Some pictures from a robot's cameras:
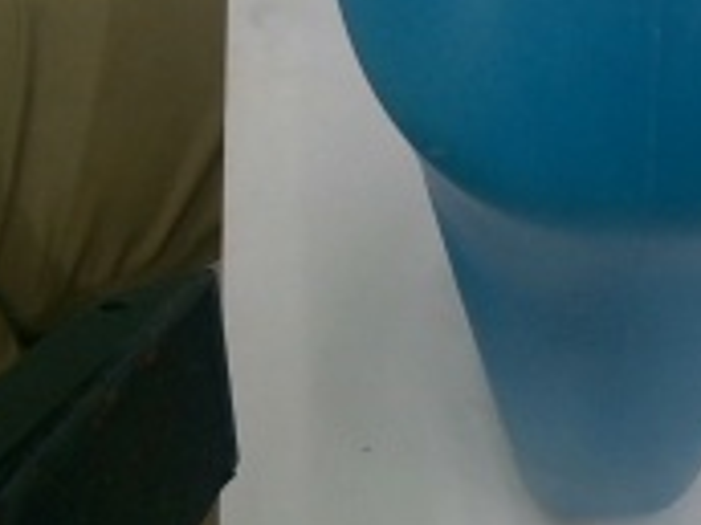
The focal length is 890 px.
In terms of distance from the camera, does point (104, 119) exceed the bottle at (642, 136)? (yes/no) Yes.
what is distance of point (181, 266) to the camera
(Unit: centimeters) 47.1 cm.
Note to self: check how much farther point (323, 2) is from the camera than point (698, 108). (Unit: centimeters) 21.7 cm.
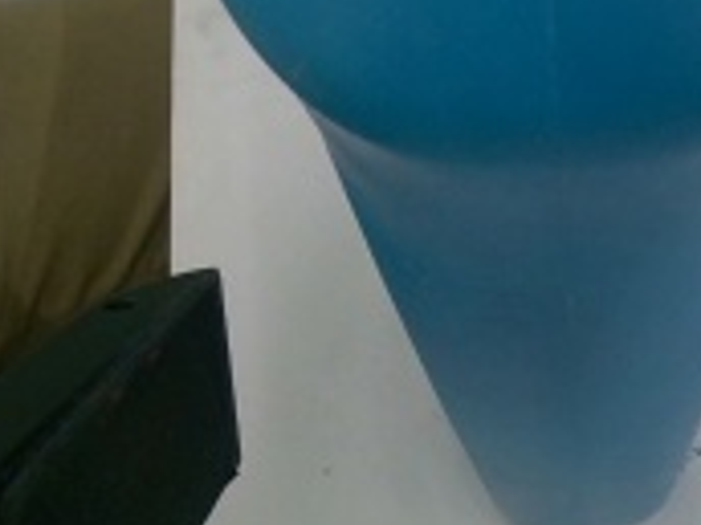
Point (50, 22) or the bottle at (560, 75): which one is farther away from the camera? Point (50, 22).
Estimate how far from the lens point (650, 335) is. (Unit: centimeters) 8.2 cm.
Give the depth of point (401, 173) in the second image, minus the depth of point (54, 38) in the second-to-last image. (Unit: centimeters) -37.8 cm.
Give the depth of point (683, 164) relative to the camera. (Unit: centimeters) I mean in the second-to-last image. 6.1 cm.
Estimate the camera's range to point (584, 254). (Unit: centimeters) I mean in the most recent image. 6.6 cm.
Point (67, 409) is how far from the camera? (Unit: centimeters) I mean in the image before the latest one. 7.3 cm.
